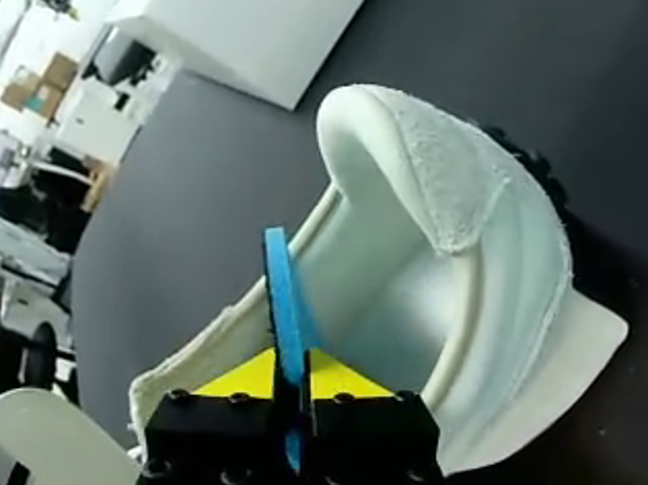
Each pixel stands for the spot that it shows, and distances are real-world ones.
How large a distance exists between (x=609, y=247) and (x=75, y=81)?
4.254 metres

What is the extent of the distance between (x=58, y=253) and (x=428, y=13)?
2174 millimetres

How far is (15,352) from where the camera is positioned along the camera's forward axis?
175.9cm

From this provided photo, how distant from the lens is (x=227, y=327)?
0.128 metres

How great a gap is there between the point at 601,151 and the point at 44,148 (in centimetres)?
452.1

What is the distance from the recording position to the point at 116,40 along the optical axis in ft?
5.304

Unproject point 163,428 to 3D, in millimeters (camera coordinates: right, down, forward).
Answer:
(-30, 37, 75)

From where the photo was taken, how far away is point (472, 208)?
0.296 feet

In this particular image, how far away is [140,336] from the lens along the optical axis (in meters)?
0.376

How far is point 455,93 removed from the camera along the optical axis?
0.223 m

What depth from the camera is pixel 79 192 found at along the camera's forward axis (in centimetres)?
376.9

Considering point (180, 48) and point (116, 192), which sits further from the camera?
point (116, 192)

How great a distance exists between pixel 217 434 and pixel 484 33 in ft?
0.797

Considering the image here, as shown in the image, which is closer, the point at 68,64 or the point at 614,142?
the point at 614,142

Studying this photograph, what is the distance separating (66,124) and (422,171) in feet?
12.485

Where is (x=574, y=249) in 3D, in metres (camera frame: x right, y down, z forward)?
(0.100, 0.005, 0.153)

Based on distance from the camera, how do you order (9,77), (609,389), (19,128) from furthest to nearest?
1. (19,128)
2. (9,77)
3. (609,389)

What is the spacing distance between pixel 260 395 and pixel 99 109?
3.797m

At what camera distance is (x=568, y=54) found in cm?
17.8

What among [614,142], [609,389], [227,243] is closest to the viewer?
[609,389]

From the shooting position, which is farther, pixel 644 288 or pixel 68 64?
pixel 68 64

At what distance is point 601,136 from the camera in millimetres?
156

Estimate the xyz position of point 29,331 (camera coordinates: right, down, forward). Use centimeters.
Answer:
(-169.5, 57.1, 209.3)
